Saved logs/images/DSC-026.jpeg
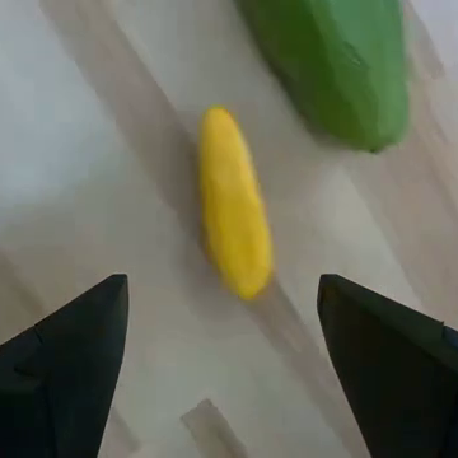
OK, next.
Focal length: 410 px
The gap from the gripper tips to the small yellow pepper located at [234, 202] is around 3.5 centimetres.
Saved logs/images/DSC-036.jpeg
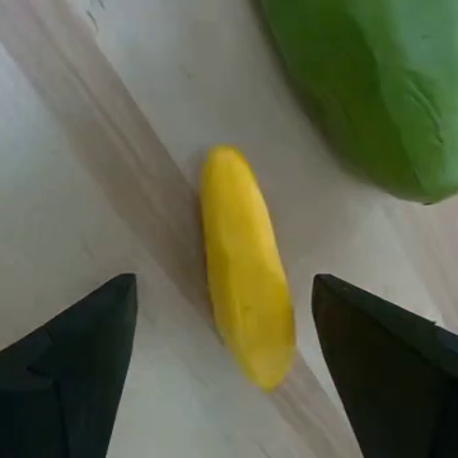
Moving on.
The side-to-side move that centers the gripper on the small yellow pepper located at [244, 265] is 0.2 centimetres right.
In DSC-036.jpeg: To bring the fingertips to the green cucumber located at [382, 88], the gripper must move 2.9 centimetres right, 5.3 centimetres up and 0.6 centimetres back.
